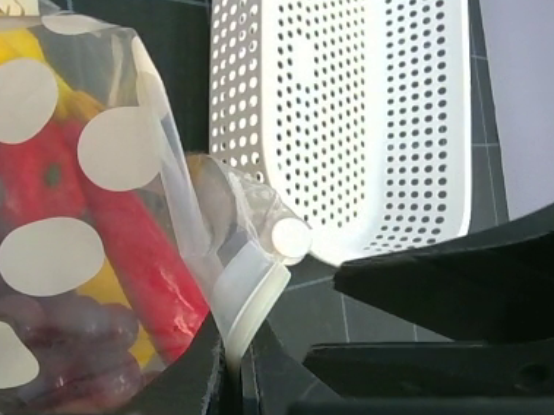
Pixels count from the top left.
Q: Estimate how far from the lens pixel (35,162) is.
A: About 18 centimeters.
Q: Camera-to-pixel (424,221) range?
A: Estimated at 51 centimeters.
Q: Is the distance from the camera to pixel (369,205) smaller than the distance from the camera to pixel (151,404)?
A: no
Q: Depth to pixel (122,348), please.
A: The camera is 17 centimeters from pixel (122,348).
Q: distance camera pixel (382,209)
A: That's 54 centimeters.
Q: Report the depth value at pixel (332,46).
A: Roughly 52 centimeters.
